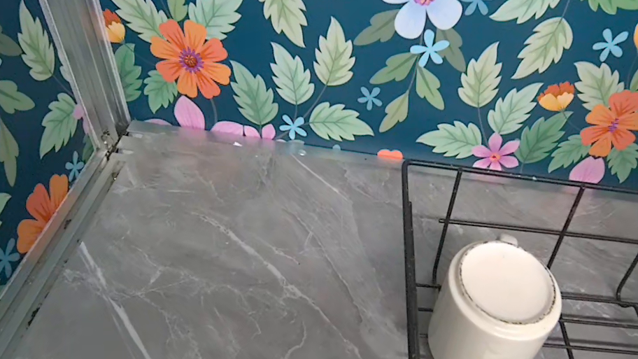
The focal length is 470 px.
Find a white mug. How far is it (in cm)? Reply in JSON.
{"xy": [500, 301], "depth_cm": 32.8}
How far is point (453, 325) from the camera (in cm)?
33.9
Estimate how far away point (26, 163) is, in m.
0.460
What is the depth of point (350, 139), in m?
0.585
